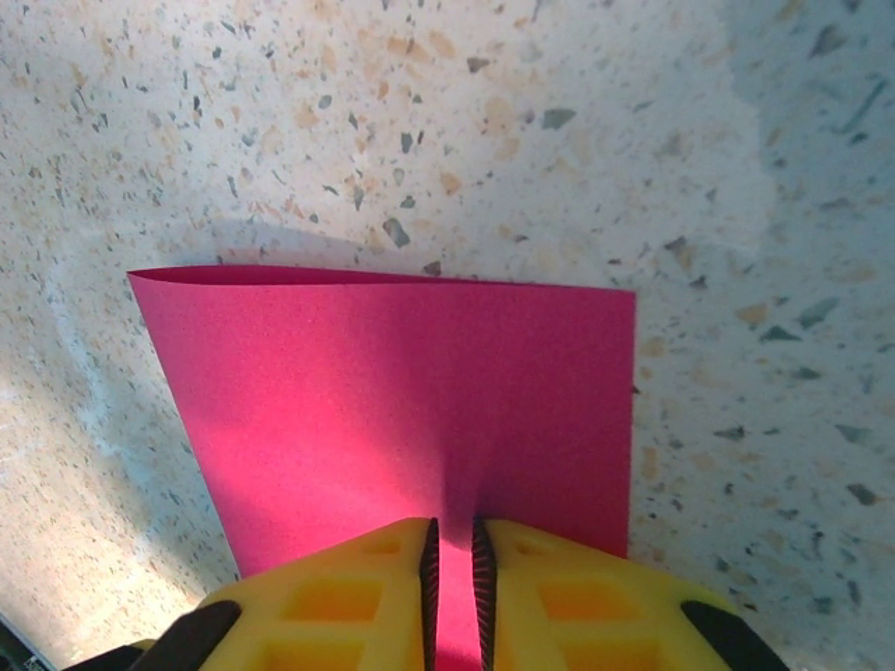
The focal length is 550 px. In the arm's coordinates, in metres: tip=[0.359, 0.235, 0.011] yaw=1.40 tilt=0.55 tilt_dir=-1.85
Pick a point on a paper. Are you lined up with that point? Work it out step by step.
Paper: at (350, 401)
Going straight down, the gripper lands at: (461, 540)
Gap right in the image: about -0.021 m
Gap up in the image: about 0.022 m
Image right, in the arm's axes = (cos(yaw), sin(yaw)) = (cos(1.40), sin(1.40)) = (0.170, 0.985)
Image up, in the arm's axes = (-sin(yaw), cos(yaw)) = (-0.985, 0.170)
Move = gap right * image right + gap up * image up = -0.021 * (0.170, 0.985) + 0.022 * (-0.985, 0.170) = (-0.025, -0.017) m
Target = tip + move = (0.359, 0.235) + (-0.025, -0.017) = (0.334, 0.218) m
Length of the move = sqrt((-0.025)^2 + (-0.017)^2) = 0.030 m
Lined up (within 0.02 m)? 0.030 >= 0.02, so no
